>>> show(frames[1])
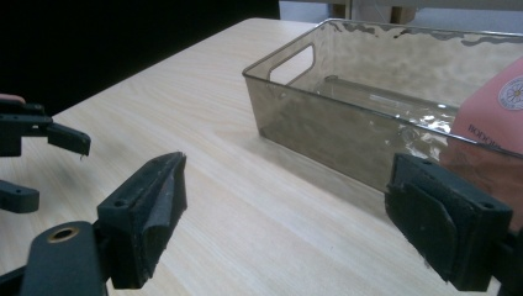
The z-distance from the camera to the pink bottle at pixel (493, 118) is 5.8 inches.
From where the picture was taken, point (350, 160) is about 8.7 inches away.
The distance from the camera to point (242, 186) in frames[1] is 9.9 inches.
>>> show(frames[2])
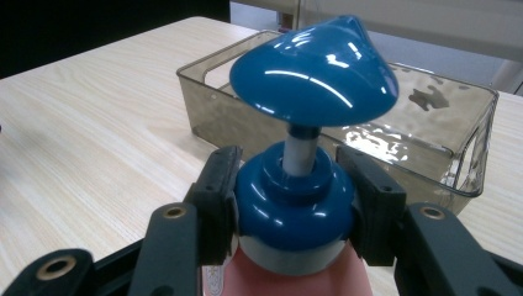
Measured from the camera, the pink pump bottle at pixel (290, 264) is 2.9 inches away.
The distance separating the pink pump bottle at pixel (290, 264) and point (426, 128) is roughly 11.2 inches.
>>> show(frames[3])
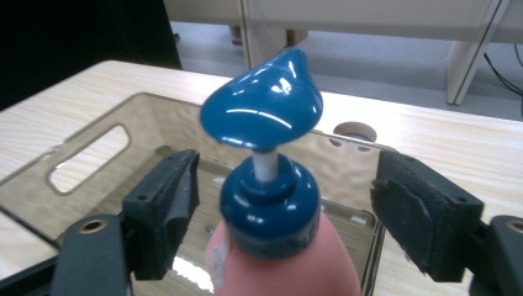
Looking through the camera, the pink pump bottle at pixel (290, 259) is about 3.9 inches away.
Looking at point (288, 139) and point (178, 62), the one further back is point (178, 62).
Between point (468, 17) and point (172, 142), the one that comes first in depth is point (172, 142).
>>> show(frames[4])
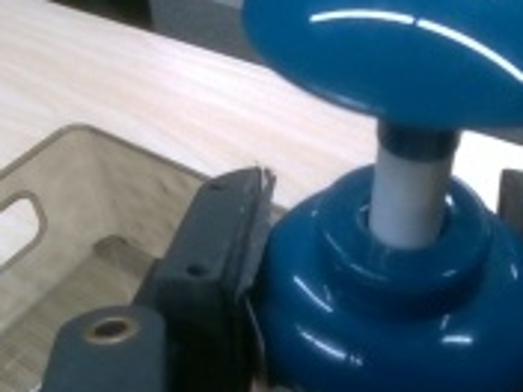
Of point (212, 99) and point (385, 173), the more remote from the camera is point (212, 99).
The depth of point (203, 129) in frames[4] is 17.1 inches.
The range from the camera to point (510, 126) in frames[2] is 12.8 inches.
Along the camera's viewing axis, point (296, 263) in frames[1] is 7.5 inches out.
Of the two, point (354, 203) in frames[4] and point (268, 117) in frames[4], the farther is point (268, 117) in frames[4].
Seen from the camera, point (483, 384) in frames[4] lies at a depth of 2.8 inches.
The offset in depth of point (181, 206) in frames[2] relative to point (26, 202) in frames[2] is -6.8 inches.
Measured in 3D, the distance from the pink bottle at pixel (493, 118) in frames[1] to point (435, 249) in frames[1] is 4.7 inches.
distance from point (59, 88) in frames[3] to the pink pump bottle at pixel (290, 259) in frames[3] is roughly 22.7 inches
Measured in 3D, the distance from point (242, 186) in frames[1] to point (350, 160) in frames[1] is 3.9 inches.
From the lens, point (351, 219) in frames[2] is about 3.0 inches away.
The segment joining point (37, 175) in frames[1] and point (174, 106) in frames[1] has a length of 7.3 inches.
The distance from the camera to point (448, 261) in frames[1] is 2.7 inches.
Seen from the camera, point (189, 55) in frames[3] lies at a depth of 87.8 inches.
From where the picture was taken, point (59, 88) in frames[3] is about 19.6 inches away.
